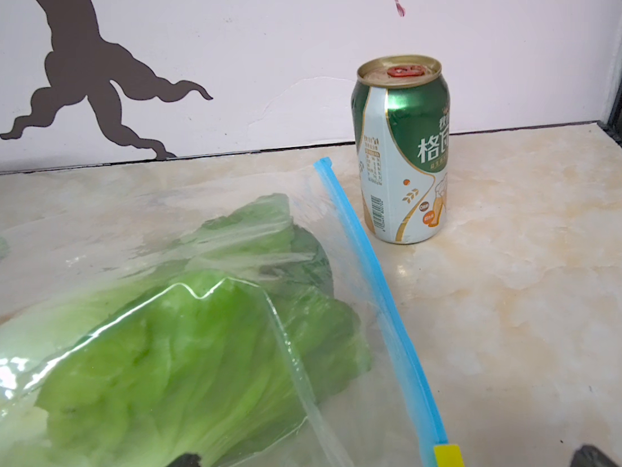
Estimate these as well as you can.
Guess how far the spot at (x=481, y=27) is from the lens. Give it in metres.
0.396 m
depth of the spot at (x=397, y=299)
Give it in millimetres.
249 mm
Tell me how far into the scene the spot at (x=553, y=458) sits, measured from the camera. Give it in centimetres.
15.7 cm
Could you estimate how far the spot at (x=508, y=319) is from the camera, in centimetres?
21.8 cm
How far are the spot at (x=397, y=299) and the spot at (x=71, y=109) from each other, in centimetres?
45.4 cm
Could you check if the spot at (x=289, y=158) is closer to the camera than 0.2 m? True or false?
False
